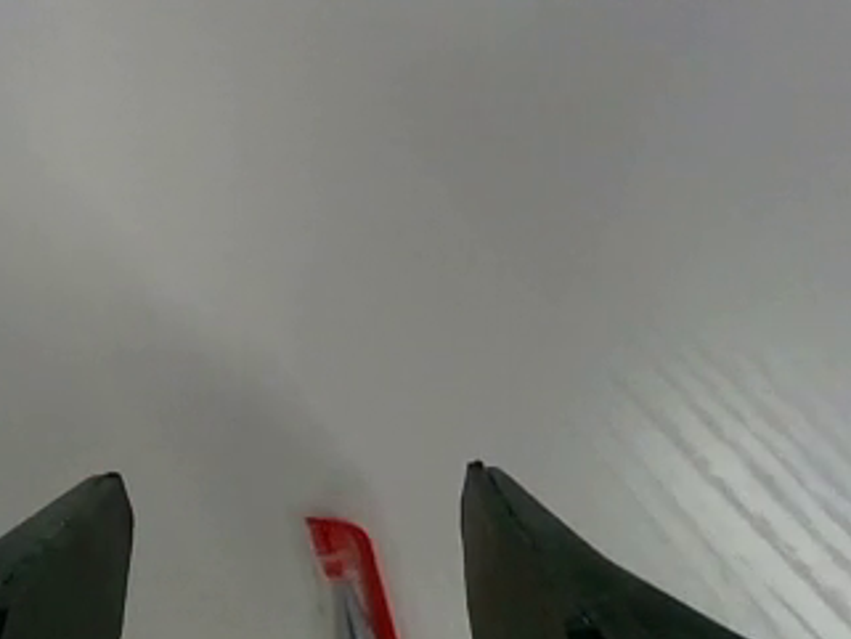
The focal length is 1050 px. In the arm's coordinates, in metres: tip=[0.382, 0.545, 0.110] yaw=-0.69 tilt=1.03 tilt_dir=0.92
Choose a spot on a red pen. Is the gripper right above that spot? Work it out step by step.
Red pen: at (364, 632)
Where the gripper would land: (328, 500)
Error right in the picture ≈ 0.007 m
Error up in the picture ≈ -0.027 m
Picture right, in the arm's axes = (cos(yaw), sin(yaw)) = (cos(-0.69), sin(-0.69)) = (0.771, -0.637)
Picture up, in the arm's axes = (-sin(yaw), cos(yaw)) = (0.637, 0.771)
Move = error right * picture right + error up * picture up = 0.007 * (0.771, -0.637) + (-0.027) * (0.637, 0.771) = (-0.012, -0.025) m
Target = tip + move = (0.382, 0.545) + (-0.012, -0.025) = (0.370, 0.520) m
Length of the move = sqrt((-0.012)^2 + (-0.025)^2) = 0.028 m
Lined up (within 0.02 m)? 0.028 >= 0.02, so no
